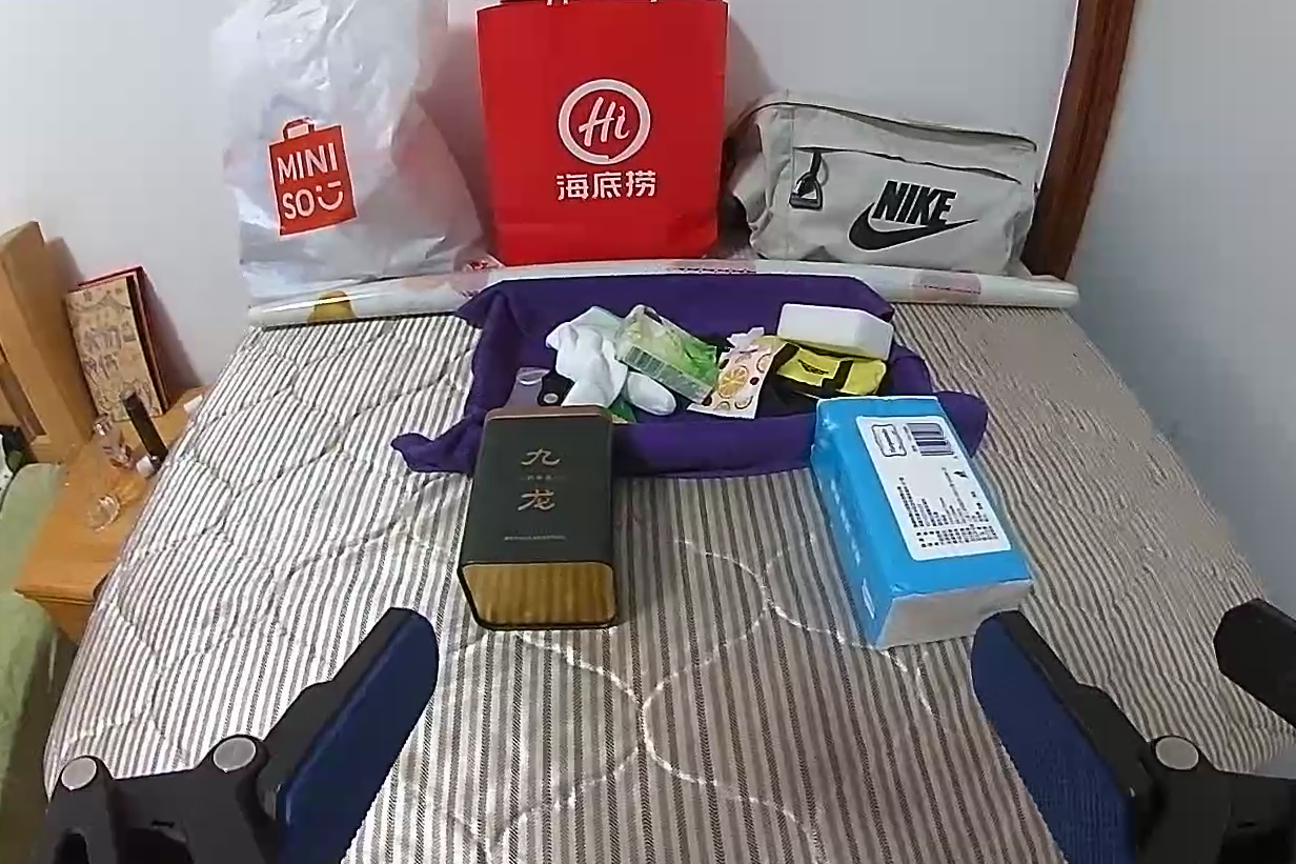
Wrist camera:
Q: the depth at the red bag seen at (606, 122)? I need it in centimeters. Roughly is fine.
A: 55 centimeters
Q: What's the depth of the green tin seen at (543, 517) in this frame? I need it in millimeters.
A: 323 millimeters
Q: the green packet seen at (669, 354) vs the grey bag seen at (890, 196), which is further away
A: The grey bag
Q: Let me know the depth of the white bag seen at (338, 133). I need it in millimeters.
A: 453 millimeters
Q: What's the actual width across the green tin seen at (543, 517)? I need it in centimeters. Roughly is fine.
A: 8 centimeters
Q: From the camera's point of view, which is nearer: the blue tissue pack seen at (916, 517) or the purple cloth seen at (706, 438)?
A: The blue tissue pack
